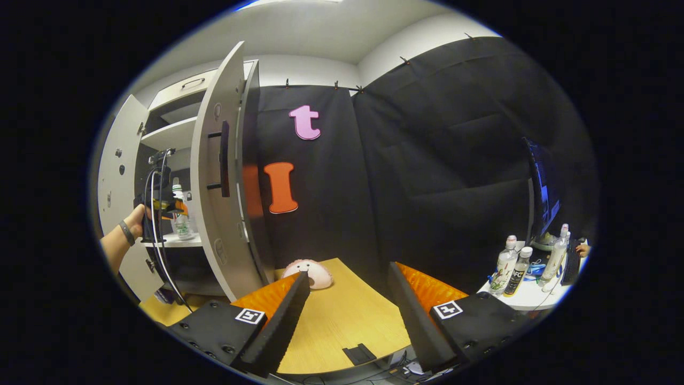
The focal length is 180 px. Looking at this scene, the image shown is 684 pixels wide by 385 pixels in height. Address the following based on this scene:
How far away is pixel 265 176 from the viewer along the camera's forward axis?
2.767 ft

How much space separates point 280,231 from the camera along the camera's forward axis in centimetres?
87.3

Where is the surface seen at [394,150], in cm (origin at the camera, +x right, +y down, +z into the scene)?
(31.1, -31.8, 97.2)

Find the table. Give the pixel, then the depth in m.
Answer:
(342, 326), 0.379 m

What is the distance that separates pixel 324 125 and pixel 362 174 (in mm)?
427

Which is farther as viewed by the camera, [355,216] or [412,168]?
[355,216]

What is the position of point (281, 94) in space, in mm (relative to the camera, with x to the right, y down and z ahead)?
(-402, -759, 886)

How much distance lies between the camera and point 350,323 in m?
0.391

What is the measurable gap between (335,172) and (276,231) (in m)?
0.515

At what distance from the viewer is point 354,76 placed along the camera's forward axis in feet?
5.332

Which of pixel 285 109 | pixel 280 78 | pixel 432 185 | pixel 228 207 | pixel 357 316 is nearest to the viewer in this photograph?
pixel 228 207

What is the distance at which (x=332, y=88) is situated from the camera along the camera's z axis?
1044 millimetres

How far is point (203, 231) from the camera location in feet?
0.597

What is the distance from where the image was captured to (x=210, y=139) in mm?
220

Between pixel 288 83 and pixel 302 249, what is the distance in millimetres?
1294

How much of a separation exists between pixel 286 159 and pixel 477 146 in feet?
3.210

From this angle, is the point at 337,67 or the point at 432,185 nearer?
the point at 432,185

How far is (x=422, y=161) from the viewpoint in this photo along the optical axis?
0.819 metres
